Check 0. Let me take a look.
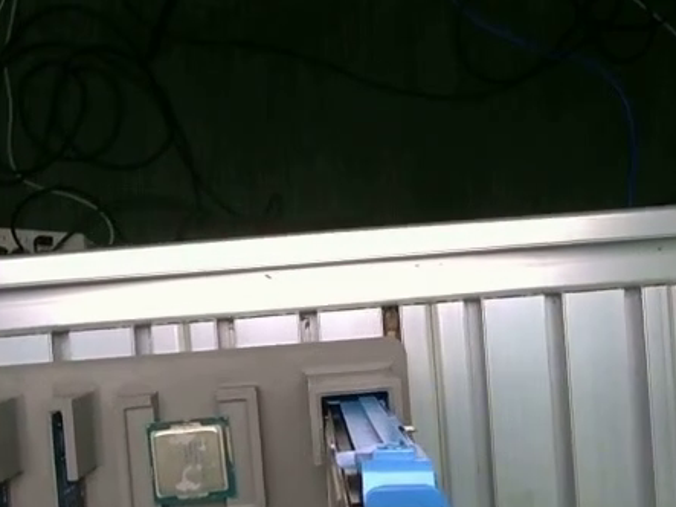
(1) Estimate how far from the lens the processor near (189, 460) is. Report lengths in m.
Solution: 0.261
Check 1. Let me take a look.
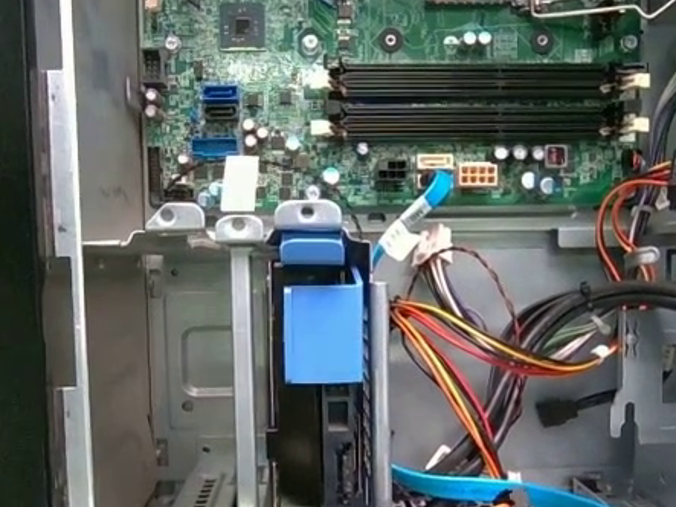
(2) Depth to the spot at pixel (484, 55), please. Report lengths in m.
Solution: 0.305
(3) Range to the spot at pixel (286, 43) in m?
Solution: 0.299
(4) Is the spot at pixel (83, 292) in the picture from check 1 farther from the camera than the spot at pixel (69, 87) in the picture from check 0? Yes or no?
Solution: No
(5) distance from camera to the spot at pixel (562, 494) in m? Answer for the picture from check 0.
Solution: 0.287
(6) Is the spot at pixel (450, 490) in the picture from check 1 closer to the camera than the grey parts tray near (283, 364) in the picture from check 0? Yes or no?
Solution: Yes
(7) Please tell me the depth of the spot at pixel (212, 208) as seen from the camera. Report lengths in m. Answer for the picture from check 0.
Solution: 1.118
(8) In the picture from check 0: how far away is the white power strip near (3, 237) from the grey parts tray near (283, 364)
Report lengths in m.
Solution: 1.007
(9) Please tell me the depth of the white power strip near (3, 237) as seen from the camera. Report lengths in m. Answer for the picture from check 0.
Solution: 1.094
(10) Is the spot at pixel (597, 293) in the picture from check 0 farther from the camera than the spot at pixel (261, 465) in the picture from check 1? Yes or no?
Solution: Yes
